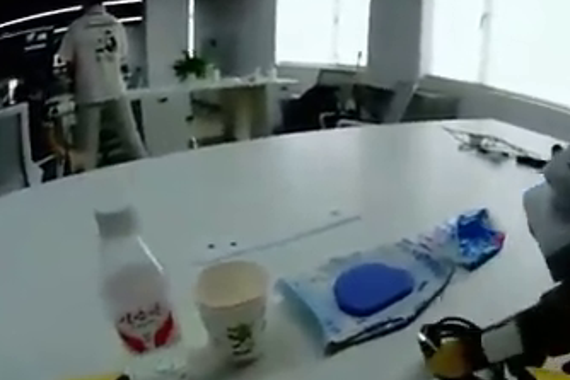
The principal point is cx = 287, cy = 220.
Tell me the coordinates of the paper cup in the camera's frame of reference, where the axes are x right, y down, z forward, in millimetres.
(-71, 57, 316)
